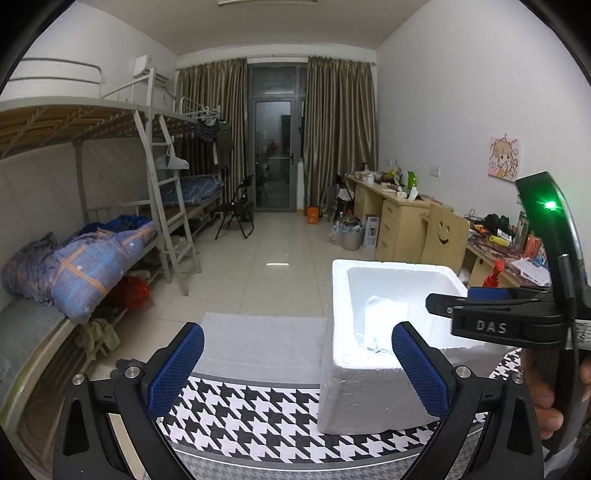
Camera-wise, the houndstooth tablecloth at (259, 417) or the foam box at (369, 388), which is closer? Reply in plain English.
That would be the foam box.
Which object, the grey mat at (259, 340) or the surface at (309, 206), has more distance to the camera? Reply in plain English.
the surface at (309, 206)
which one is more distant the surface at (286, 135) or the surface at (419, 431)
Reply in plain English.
The surface at (286, 135) is further.
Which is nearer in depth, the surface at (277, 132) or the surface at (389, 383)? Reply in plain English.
Should be the surface at (389, 383).
